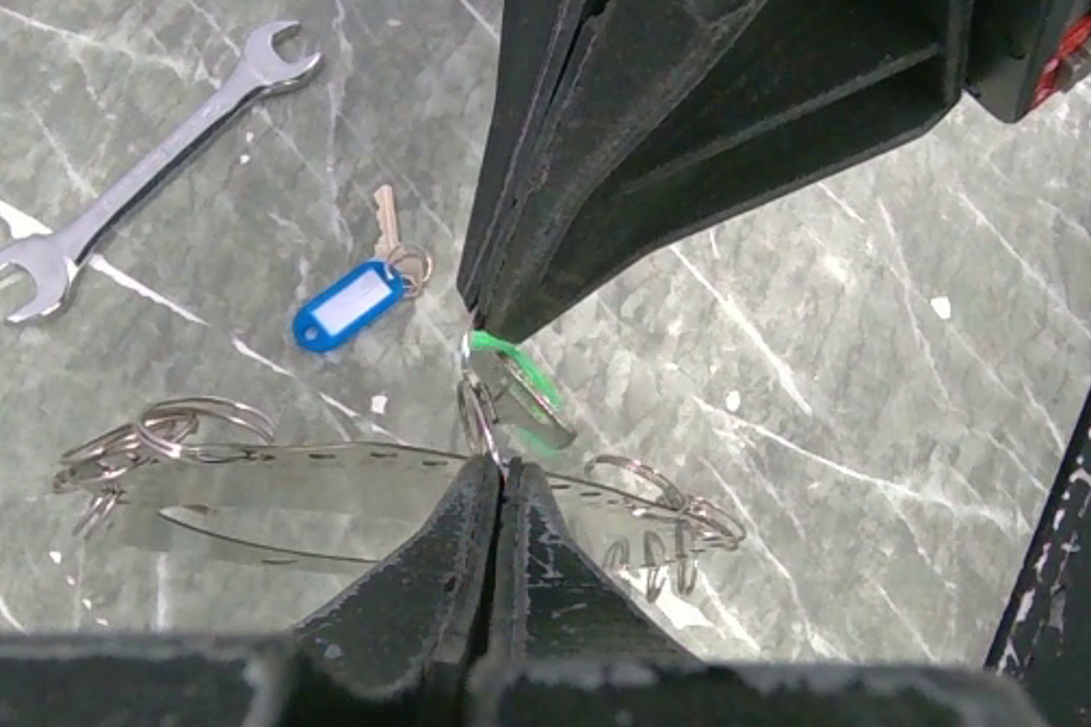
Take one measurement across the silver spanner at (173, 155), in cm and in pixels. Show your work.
True size ≈ 13.7 cm
Endpoints: (31, 279), (283, 61)
Size in pixels = √((283 - 31)² + (279 - 61)²) = 333 px
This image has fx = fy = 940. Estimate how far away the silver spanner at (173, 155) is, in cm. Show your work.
Distance = focal length · true size / size in pixels = 940 · 13.7 / 333 = 38.7 cm
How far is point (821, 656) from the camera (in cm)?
35.5
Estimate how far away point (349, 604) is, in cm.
8.9
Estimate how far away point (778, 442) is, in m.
0.380
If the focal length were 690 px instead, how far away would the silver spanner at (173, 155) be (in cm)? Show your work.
Distance = focal length · true size / size in pixels = 690 · 13.7 / 333 = 28.4 cm
